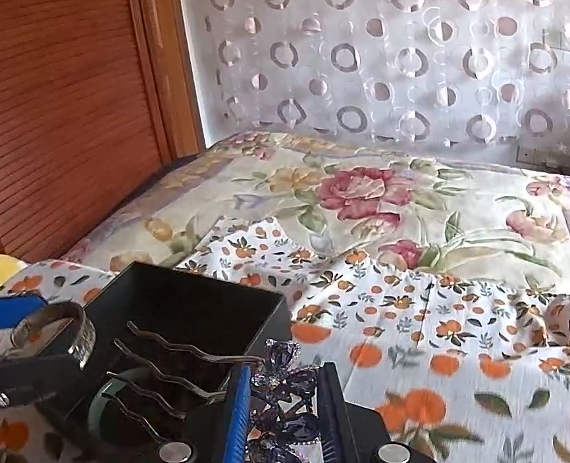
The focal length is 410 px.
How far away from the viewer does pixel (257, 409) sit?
115 millimetres

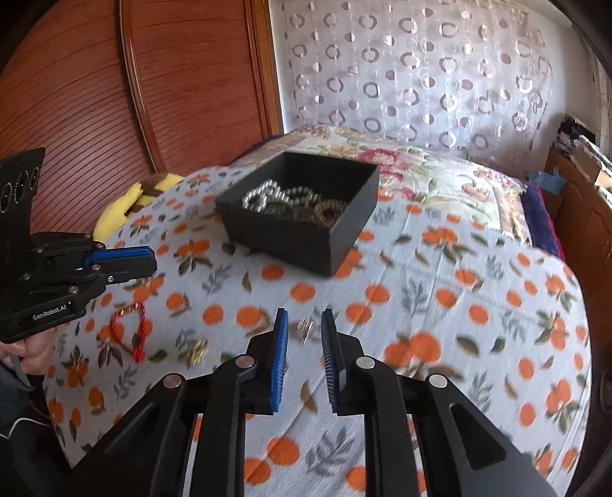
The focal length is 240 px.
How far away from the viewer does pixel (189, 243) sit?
264 millimetres

